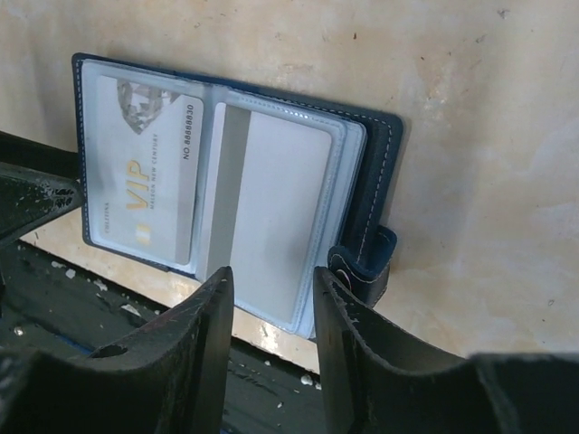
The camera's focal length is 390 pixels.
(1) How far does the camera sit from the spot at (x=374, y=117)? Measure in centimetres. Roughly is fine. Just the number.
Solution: 14
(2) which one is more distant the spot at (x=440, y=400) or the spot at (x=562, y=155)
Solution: spot at (x=562, y=155)
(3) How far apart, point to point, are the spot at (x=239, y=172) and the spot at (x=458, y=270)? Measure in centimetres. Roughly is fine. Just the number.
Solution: 9
